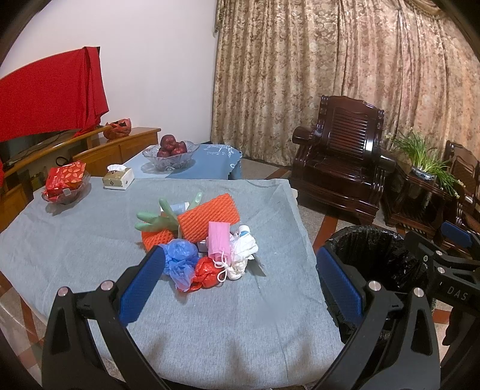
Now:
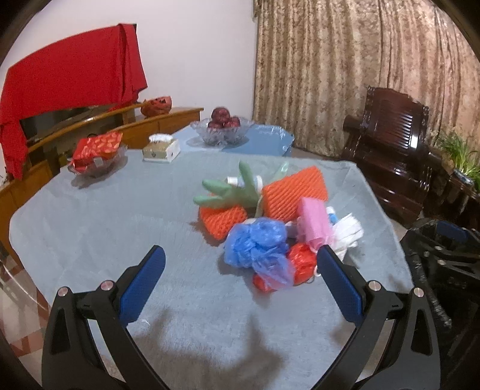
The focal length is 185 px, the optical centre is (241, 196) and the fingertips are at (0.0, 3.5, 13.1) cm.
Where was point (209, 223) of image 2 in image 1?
[146, 243]
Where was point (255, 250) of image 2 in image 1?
[172, 262]
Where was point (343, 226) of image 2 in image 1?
[241, 243]
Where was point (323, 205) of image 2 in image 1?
[227, 227]
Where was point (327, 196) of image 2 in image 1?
[239, 217]
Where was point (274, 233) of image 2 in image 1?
[184, 250]
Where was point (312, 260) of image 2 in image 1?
[213, 270]
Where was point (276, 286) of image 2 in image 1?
[183, 288]
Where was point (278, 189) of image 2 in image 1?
[190, 217]
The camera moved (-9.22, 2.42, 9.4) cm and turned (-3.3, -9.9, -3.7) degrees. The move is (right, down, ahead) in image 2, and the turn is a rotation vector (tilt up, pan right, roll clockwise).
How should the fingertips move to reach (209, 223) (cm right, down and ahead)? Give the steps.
In image 1: (146, 243)
Lens distortion: too large to triangulate
Depth ≈ 28.6 cm
Right of the camera ≈ -5.1 cm
Down from the camera ≈ 4.1 cm
Offset = (right, down, depth) - fingertips = (-5.1, 4.1, 28.6) - (0.0, 3.5, 13.1) = (-5.1, 0.6, 15.5) cm
If I closed now, would that point be between the fingertips? no
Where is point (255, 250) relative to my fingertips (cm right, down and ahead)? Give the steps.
In image 1: (172, 262)
Lens distortion: too large to triangulate
Depth ≈ 21.8 cm
Right of the camera = (x - centre x) · depth / focal length = (255 - 241) · 21.8 / 185 = 1.6 cm
Down from the camera = (y - centre y) · depth / focal length = (250 - 196) · 21.8 / 185 = 6.4 cm
Offset = (right, down, depth) - fingertips = (1.6, 6.4, 21.8) - (0.0, 3.5, 13.1) = (1.6, 2.9, 8.7) cm
If I closed now, would that point be between the fingertips? no
